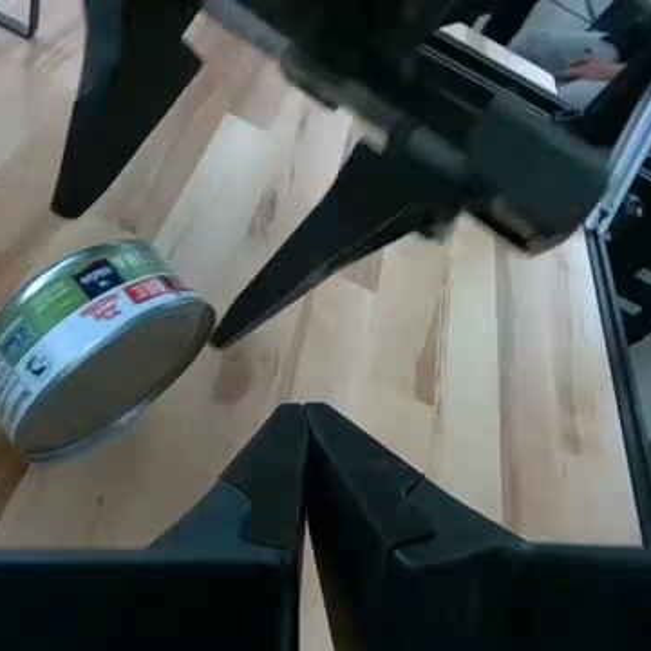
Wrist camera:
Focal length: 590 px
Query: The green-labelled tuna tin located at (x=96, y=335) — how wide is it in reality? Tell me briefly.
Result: To grasp the green-labelled tuna tin located at (x=96, y=335), the gripper must open about 0.072m.
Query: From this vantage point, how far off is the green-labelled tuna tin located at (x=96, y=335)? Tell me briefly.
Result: Along the camera's viewing axis, the green-labelled tuna tin located at (x=96, y=335) is 0.176m out.
